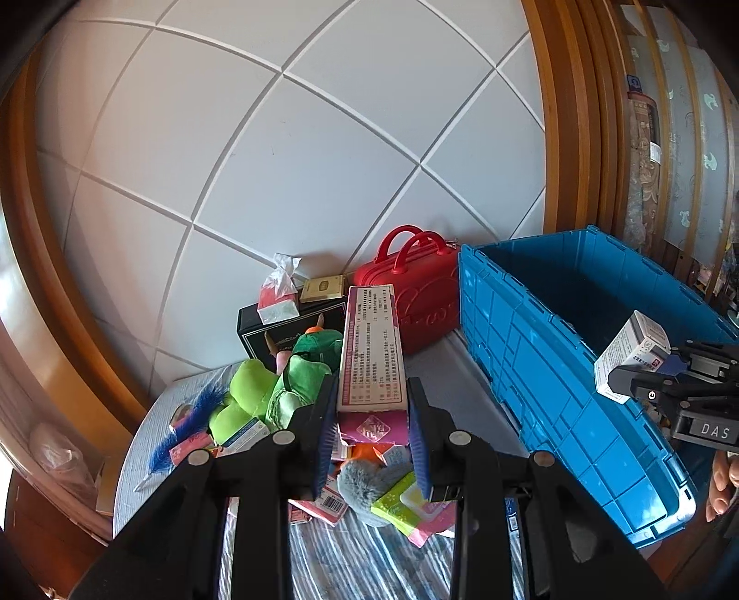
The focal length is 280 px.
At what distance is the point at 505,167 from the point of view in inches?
28.29

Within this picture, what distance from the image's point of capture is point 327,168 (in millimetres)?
610

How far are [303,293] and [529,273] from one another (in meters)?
0.538

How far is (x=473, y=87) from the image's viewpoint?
0.561m

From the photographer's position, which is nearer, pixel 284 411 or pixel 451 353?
pixel 284 411

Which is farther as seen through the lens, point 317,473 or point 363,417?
point 363,417

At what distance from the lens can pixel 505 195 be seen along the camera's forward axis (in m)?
0.771

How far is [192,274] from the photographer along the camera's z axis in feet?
2.100

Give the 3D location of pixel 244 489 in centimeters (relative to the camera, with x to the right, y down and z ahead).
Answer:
(-3.0, 4.3, 5.4)

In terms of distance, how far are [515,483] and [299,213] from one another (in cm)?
69.0

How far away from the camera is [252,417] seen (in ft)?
1.587

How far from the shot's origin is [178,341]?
0.722 meters

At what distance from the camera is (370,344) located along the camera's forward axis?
0.135 m

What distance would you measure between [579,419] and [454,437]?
0.293m

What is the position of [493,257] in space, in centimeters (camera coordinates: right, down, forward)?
(25.7, -11.3, 53.6)

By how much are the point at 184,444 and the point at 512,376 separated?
0.651m

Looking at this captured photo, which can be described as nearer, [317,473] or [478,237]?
[317,473]

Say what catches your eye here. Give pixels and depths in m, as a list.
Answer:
- blue feather (194, 415): 0.489 m
- red case (415, 295): 0.623 m
- container (545, 341): 0.306 m
